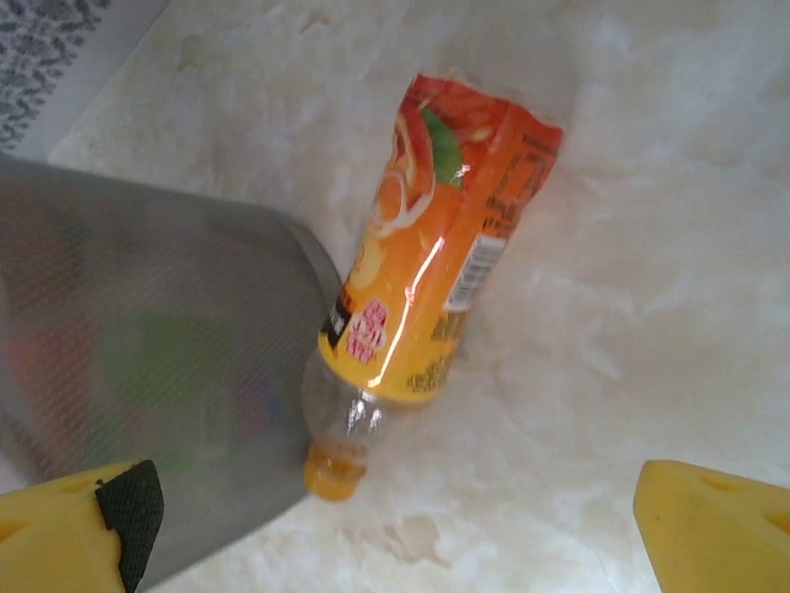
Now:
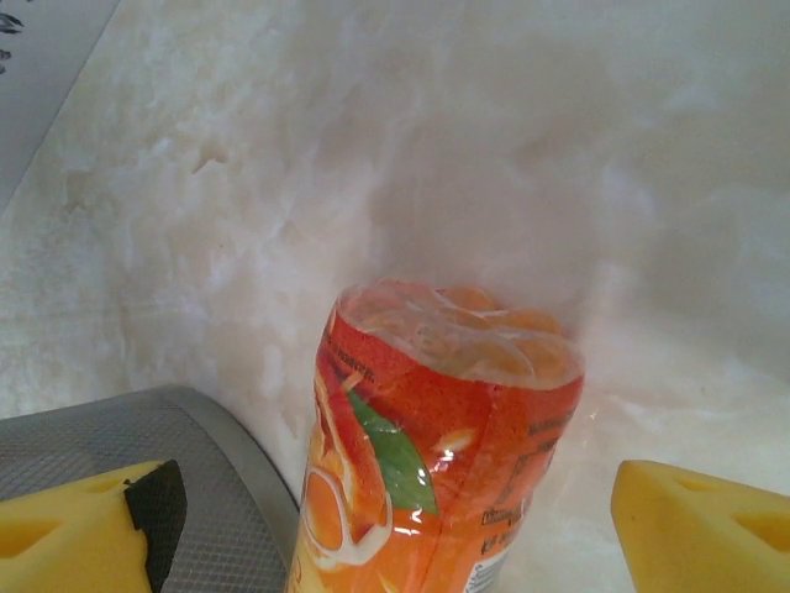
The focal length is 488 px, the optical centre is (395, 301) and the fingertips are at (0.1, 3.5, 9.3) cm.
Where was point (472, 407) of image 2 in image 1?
[493, 112]
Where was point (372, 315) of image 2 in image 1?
[440, 75]
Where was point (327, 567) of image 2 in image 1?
[385, 234]
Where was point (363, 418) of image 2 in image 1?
[428, 122]
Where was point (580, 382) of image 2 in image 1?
[560, 134]
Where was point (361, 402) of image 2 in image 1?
[428, 113]
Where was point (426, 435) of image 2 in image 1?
[464, 129]
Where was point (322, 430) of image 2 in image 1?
[397, 147]
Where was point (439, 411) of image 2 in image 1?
[474, 113]
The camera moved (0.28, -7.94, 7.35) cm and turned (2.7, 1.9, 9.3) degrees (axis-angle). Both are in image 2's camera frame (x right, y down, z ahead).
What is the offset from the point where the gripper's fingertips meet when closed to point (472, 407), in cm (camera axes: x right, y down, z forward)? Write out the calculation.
Same point in image 1: (493, 112)
Lens distortion: small
Corrected for the turn = (493, 112) rotated by (-2.7, -1.9, -9.3) degrees = (446, 127)
Parallax in y = 127 - 407 = -280 px
Pixels from centre = 127 - 301 = -174 px
Depth = (focal length * move down - pixels from centre * move ahead) / parallax = (488 * (-7.94) - (-174) * 7.35) / (-280) = (-3874.72 - (-1278.9)) / (-280) = -2595.82 / (-280) = 9.3 cm
Right of the camera = (x - centre x) * depth / focal length = (472 - 395) * 9.3 / 488 = 1.5 cm
Down from the camera = (y - centre y) * depth / focal length = (407 - 301) * 9.3 / 488 = 2.0 cm
From the fingertips = (right, down, depth) - fingertips = (1.5, 2.0, 9.3) - (0.1, 3.5, 9.3) = (1.4, -1.5, 0.0) cm
Between the fingers? maybe
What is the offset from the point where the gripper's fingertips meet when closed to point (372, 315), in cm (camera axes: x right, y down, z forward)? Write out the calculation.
Same point in image 1: (440, 75)
Lens distortion: small
Corrected for the turn = (440, 75) rotated by (-2.7, -1.9, -9.3) degrees = (389, 100)
Parallax in y = 100 - 315 = -215 px
Pixels from centre = 100 - 301 = -201 px
Depth = (focal length * move down - pixels from centre * move ahead) / parallax = (488 * (-7.94) - (-201) * 7.35) / (-215) = (-3874.72 - (-1477.35)) / (-215) = -2397.37 / (-215) = 11.2 cm
Right of the camera = (x - centre x) * depth / focal length = (372 - 395) * 11.2 / 488 = -0.5 cm
Down from the camera = (y - centre y) * depth / focal length = (315 - 301) * 11.2 / 488 = 0.3 cm
From the fingertips = (right, down, depth) - fingertips = (-0.5, 0.3, 11.2) - (0.1, 3.5, 9.3) = (-0.6, -3.2, 1.9) cm
Between the fingers? no
